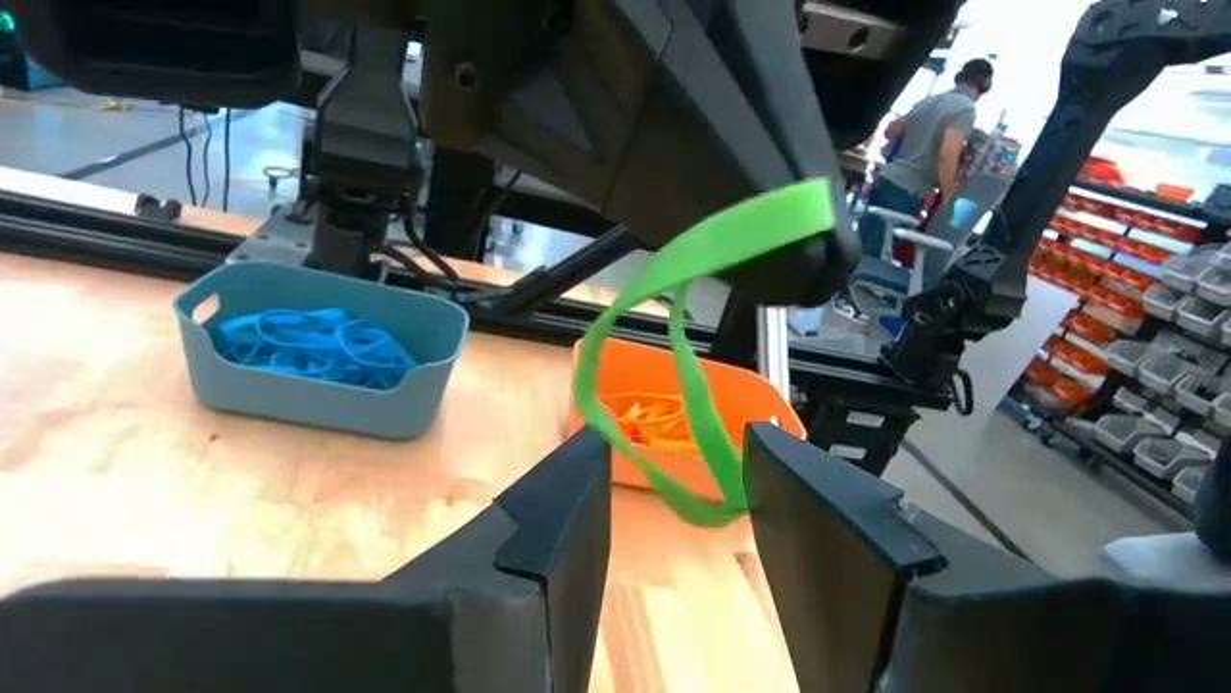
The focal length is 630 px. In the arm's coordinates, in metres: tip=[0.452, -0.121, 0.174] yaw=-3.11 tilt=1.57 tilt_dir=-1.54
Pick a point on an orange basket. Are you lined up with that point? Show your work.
Orange basket: at (639, 382)
Going straight down, the gripper lands at: (678, 462)
Offset right in the picture ≈ 0.033 m (measured parallel to the ground, though from here the point appears left of the landing spot)
Offset up in the picture ≈ 0.322 m
Picture right, in the arm's axes = (cos(yaw), sin(yaw)) = (cos(-3.11), sin(-3.11)) = (-1.000, -0.032)
Picture up, in the arm's axes = (-sin(yaw), cos(yaw)) = (0.032, -1.000)
Move = offset right × picture right + offset up × picture up = 0.033 × (-1.000, -0.032) + 0.322 × (0.032, -1.000) = (-0.023, -0.323) m
Target = tip + move = (0.452, -0.121) + (-0.023, -0.323) = (0.429, -0.444) m
Length of the move = √((-0.023)² + (-0.323)²) = 0.324 m
Lined up (within 0.02 m)? 0.324 ≥ 0.02, so no
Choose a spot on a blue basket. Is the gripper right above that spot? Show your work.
Blue basket: at (254, 287)
Going straight down, the gripper lands at: (678, 462)
Offset right in the picture ≈ -0.229 m
Offset up in the picture ≈ 0.293 m
Picture right, in the arm's axes = (cos(yaw), sin(yaw)) = (cos(-3.11), sin(-3.11)) = (-1.000, -0.032)
Picture up, in the arm's axes = (-sin(yaw), cos(yaw)) = (0.032, -1.000)
Move = offset right × picture right + offset up × picture up = -0.229 × (-1.000, -0.032) + 0.293 × (0.032, -1.000) = (0.238, -0.286) m
Target = tip + move = (0.452, -0.121) + (0.238, -0.286) = (0.690, -0.407) m
Length of the move = √(0.238² + (-0.286)²) = 0.372 m
Lined up (within 0.02 m)? 0.372 ≥ 0.02, so no
